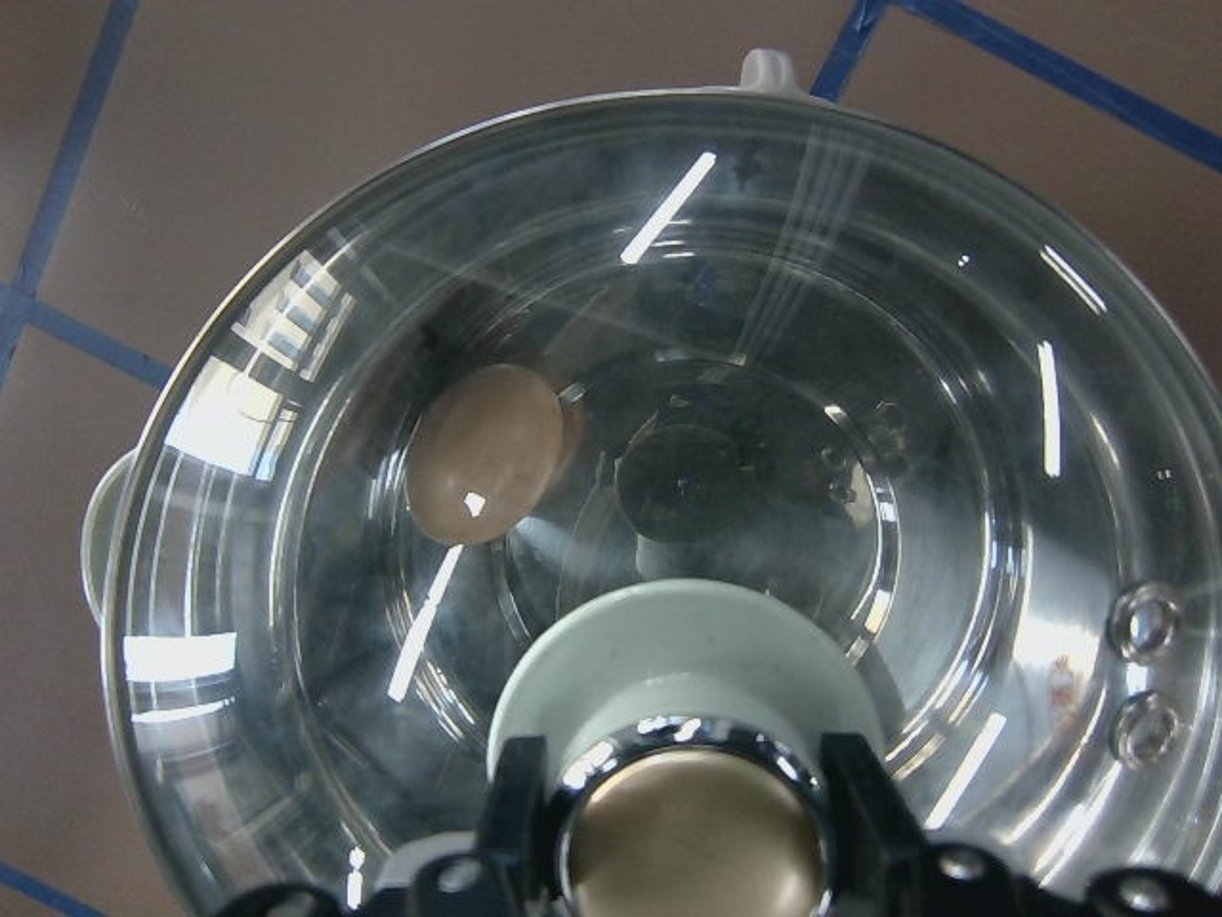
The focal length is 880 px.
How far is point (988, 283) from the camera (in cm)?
19.1
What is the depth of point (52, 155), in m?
0.324
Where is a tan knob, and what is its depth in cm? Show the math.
Pixel: (695, 835)
Opposite edges: (569, 831), (820, 831)
Span in the image = 820 - 569 = 251 px
Real span ≈ 3.7 cm
Distance from the camera = focal length · real span / span in the image = 880 · 3.7 / 251 = 13.0 cm
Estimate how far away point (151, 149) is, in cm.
32.1
